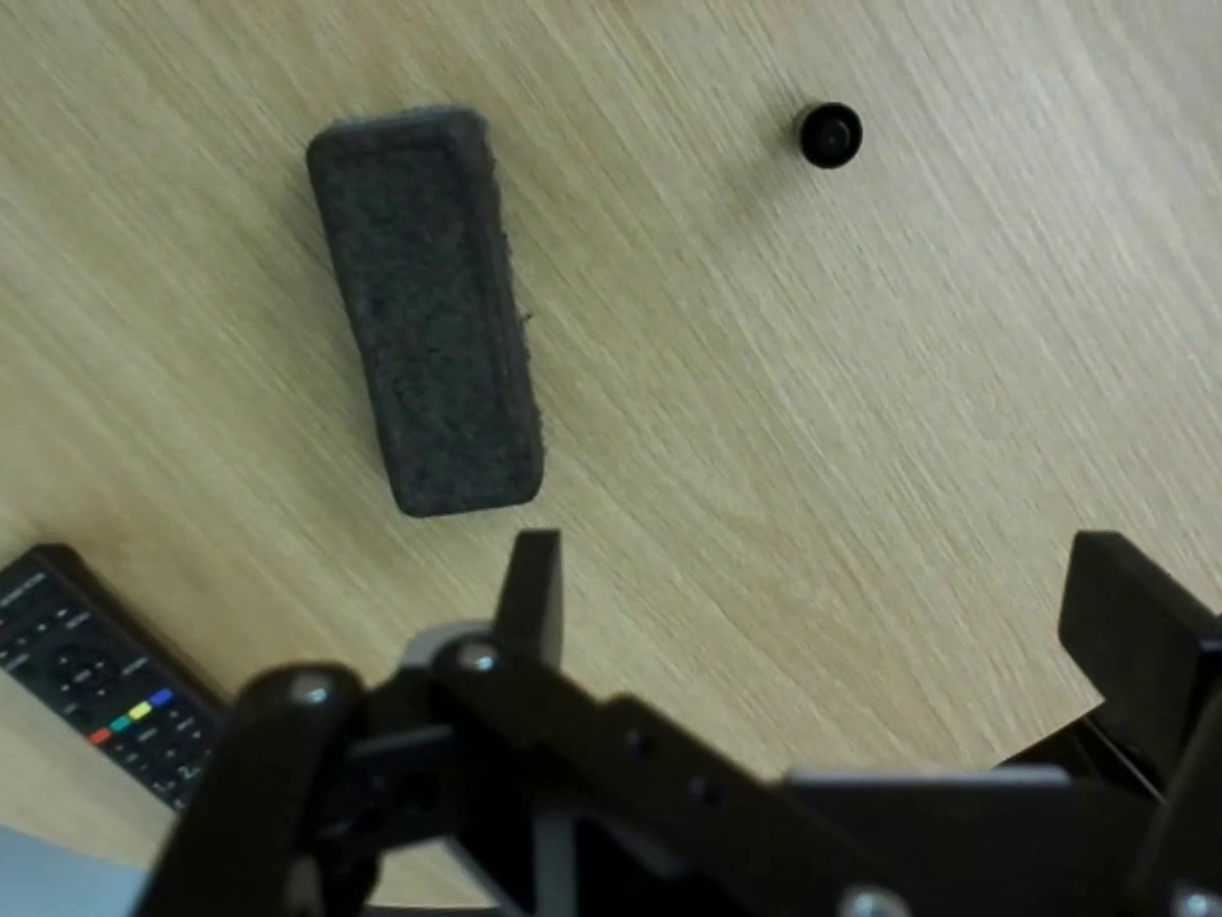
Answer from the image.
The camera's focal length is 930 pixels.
> Estimate the actual length of the eraser. Tell me briefly.
The estimate for the length of the eraser is 13 cm.
> Tell me how far into the scene the remote sits, measured from the camera. Tell me briefly.
The camera is separated from the remote by 35 cm.
> For a two-finger grasp, how wide is the eraser? Tell me briefly.
Side to side, the width of the eraser is about 5 cm.
